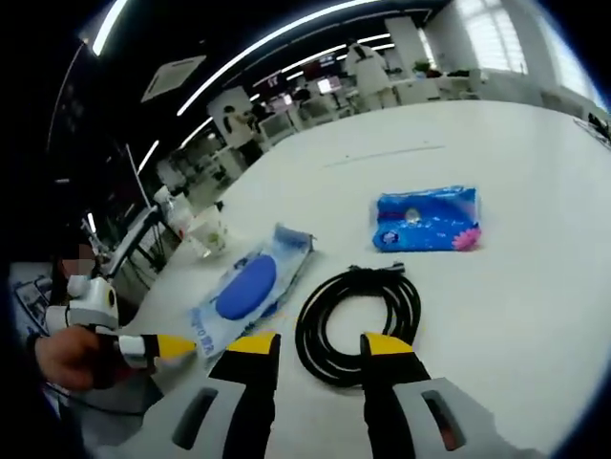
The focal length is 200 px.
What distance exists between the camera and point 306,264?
0.259 metres

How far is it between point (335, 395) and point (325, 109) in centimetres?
282.8

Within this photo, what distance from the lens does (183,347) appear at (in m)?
0.174

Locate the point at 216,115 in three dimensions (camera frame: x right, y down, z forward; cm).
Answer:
(-215.9, -269.5, 344.0)

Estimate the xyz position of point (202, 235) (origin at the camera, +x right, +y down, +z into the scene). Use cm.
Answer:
(-20.3, -0.5, 32.7)

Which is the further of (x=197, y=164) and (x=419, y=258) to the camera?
(x=197, y=164)

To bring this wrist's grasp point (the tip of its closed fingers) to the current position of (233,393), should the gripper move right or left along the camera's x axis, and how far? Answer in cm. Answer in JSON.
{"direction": "left", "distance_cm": 3.8}

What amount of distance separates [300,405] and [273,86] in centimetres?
373.3

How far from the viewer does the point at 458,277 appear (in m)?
0.157

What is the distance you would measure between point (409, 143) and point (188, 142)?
4.973 meters

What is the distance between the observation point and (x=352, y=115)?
240.5cm

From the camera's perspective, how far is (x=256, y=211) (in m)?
0.446

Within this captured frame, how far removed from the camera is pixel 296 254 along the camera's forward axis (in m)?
0.256

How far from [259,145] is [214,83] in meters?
2.242

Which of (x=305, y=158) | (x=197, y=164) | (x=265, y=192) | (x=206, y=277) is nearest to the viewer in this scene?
(x=206, y=277)

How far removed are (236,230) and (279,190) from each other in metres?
0.143

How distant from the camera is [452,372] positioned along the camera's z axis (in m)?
0.103

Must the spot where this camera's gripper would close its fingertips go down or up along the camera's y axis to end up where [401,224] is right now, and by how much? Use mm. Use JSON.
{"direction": "up", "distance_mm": 73}

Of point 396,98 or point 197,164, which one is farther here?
point 197,164

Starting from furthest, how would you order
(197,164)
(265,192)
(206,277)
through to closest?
(197,164) > (265,192) > (206,277)

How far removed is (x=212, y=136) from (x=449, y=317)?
4916mm

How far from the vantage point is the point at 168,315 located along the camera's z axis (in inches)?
12.14

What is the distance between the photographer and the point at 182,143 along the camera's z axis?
143.00 inches

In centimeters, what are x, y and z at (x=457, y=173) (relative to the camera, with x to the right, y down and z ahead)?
(23.6, -10.7, 26.1)

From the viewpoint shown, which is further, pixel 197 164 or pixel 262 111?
pixel 197 164

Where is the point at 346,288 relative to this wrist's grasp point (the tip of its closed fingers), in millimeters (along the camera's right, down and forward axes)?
(20, -6, 67)

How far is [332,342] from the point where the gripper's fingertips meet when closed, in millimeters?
59
